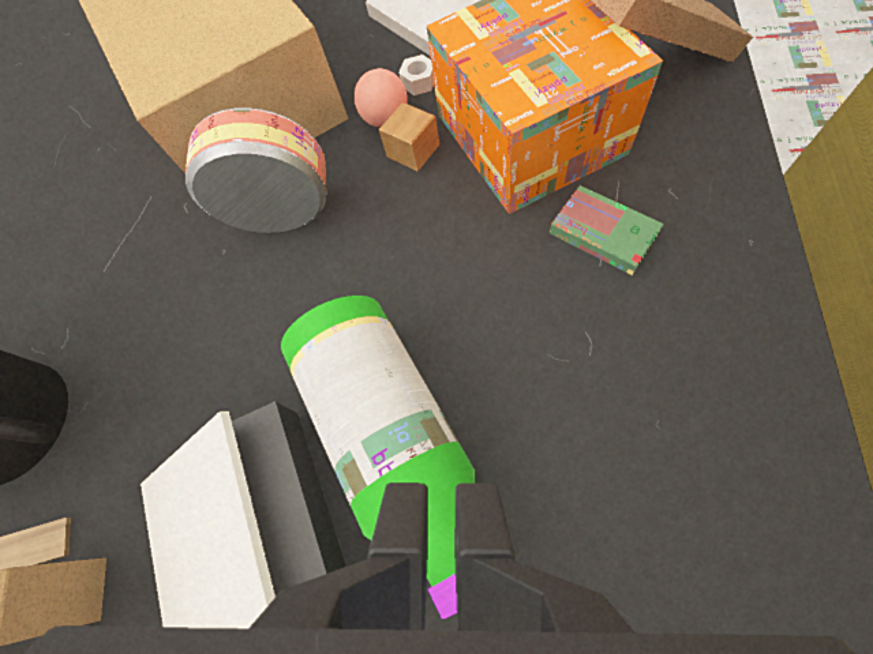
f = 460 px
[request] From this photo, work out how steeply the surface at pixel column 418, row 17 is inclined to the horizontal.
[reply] 0 degrees.
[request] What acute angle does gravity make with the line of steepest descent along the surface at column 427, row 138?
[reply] 1 degree.
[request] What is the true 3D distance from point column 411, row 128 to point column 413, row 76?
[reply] 7 centimeters.
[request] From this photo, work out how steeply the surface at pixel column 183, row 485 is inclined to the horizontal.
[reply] 31 degrees.
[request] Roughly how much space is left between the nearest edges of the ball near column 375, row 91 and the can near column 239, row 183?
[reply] 6 centimeters.
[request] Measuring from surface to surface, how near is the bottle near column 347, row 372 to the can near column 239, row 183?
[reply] 9 centimeters.
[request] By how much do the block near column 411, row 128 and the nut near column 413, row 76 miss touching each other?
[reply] 4 centimeters.
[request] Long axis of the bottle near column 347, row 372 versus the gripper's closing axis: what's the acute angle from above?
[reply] 60 degrees.
